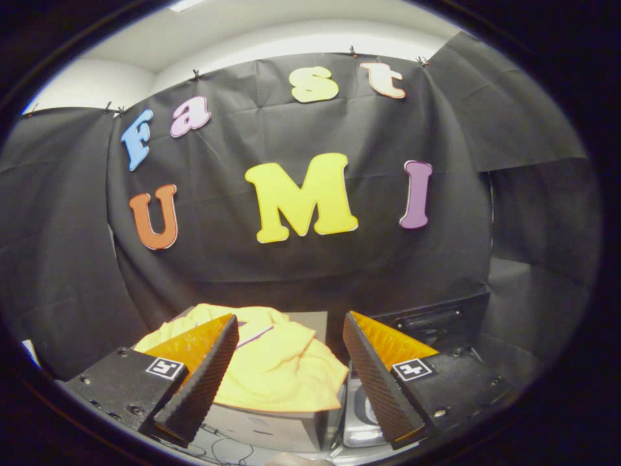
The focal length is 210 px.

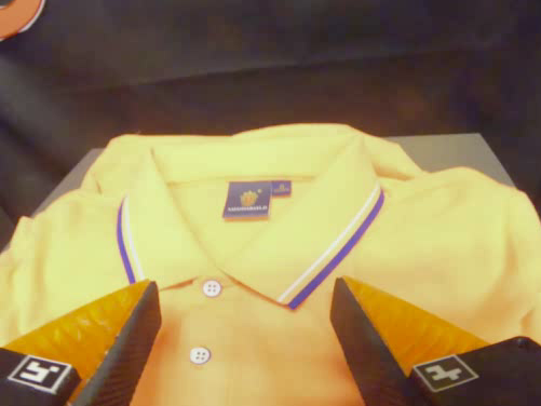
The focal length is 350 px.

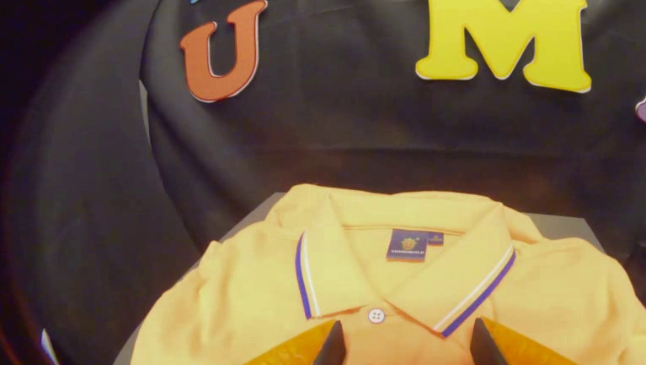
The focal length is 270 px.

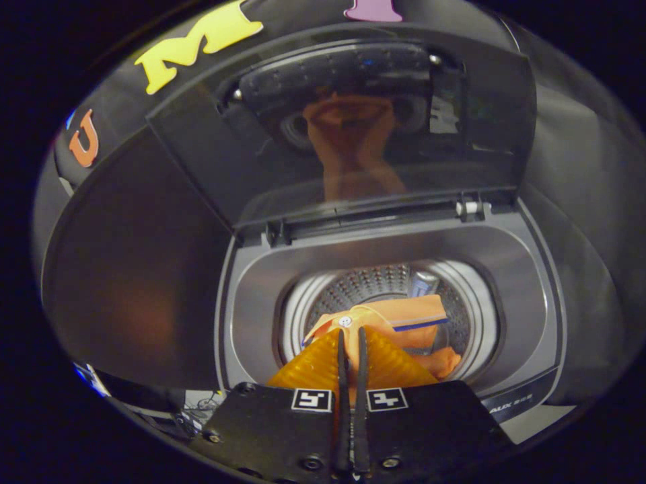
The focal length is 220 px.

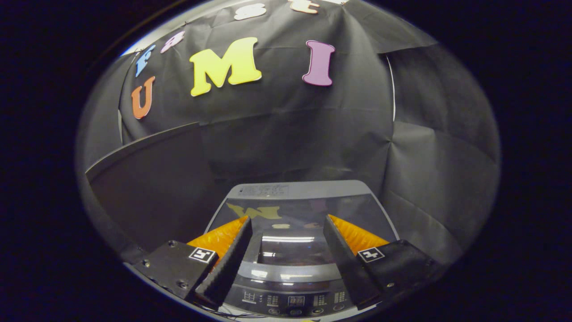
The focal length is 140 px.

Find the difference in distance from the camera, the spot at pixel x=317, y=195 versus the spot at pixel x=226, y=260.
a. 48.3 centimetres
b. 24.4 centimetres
b. 24.4 centimetres
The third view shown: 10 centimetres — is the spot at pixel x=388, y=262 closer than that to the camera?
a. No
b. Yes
a. No
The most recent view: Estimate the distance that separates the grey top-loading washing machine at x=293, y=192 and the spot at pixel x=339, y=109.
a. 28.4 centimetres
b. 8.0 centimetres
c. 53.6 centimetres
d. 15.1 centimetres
c. 53.6 centimetres
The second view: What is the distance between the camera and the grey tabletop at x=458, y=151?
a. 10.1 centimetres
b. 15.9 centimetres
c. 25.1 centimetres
c. 25.1 centimetres
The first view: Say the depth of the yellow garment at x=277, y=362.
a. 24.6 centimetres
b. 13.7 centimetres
a. 24.6 centimetres
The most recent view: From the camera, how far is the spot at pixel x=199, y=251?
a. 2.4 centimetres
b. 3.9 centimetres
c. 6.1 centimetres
c. 6.1 centimetres
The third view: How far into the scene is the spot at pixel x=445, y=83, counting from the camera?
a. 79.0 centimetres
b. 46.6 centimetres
b. 46.6 centimetres
